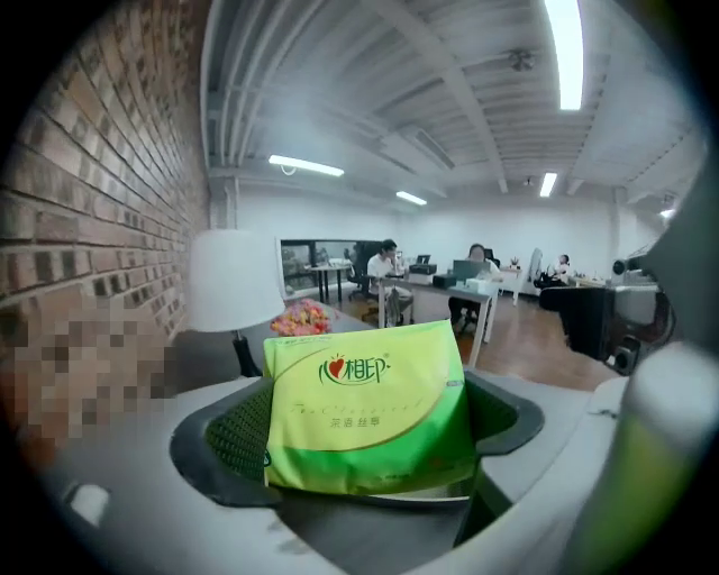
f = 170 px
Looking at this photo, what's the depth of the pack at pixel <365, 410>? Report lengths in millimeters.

About 82 mm from the camera.

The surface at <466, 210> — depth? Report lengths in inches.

Approximately 148.8 in.

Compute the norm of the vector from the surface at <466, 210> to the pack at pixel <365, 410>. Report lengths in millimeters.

5056 mm

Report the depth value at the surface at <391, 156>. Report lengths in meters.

I'd say 2.448 m.

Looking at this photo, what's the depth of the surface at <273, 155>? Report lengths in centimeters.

171.9 cm from the camera.

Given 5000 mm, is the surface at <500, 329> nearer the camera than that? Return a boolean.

true

